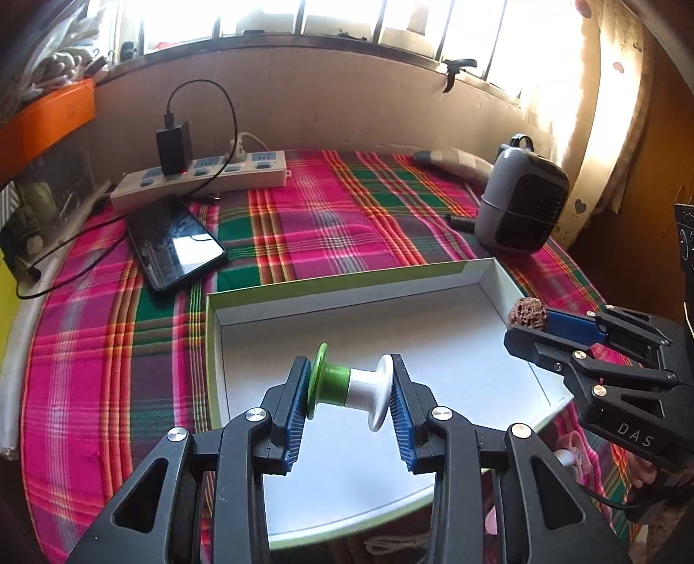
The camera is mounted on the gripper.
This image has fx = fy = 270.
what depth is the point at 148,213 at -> about 24 cm
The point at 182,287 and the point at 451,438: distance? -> about 22 cm
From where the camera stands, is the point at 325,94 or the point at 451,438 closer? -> the point at 451,438
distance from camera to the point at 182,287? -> about 19 cm
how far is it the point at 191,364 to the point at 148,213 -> about 21 cm
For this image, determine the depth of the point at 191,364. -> about 15 cm
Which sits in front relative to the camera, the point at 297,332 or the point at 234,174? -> the point at 297,332
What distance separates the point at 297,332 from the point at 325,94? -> about 43 cm
